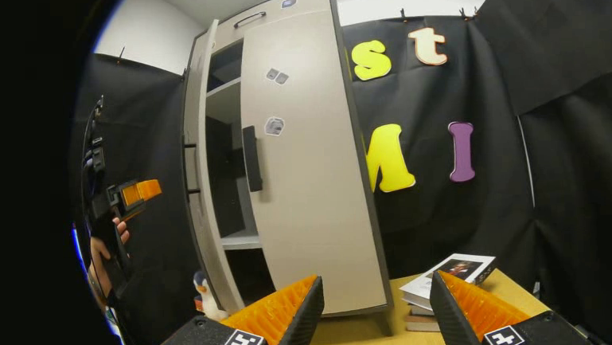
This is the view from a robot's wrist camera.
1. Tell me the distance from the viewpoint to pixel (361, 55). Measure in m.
I'd estimate 0.985 meters.
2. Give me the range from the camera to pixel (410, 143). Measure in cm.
Depth: 94.6 centimeters.
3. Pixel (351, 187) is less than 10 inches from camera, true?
No
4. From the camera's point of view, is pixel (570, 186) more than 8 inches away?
Yes
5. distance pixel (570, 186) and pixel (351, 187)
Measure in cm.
Around 92.9 centimeters, point to point.
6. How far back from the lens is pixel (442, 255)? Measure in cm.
That's 89.3 centimeters.
